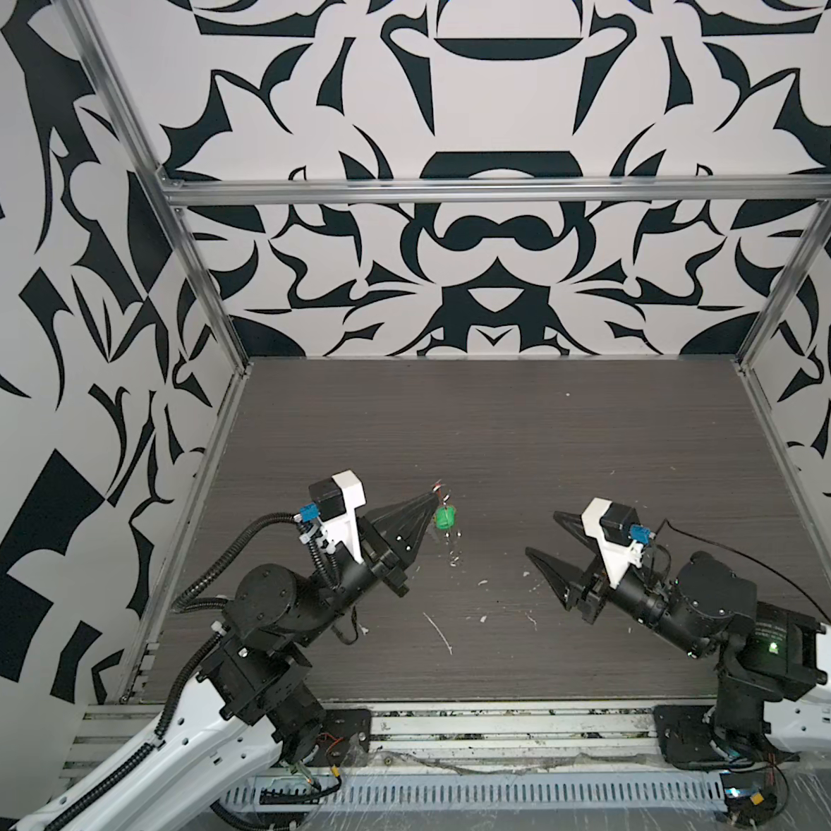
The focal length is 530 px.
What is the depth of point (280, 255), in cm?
107.5
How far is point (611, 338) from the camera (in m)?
1.24
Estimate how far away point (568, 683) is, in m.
0.80
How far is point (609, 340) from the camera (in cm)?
124.6
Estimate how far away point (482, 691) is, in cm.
79.5
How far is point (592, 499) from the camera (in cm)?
54.6
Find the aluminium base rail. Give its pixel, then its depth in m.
(514, 740), 0.758 m
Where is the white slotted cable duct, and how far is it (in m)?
(641, 790), 0.716 m
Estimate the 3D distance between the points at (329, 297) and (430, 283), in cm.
21.8
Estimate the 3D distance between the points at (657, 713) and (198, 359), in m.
1.05
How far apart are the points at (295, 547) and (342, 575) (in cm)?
6.7
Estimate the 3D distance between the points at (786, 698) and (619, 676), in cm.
32.2
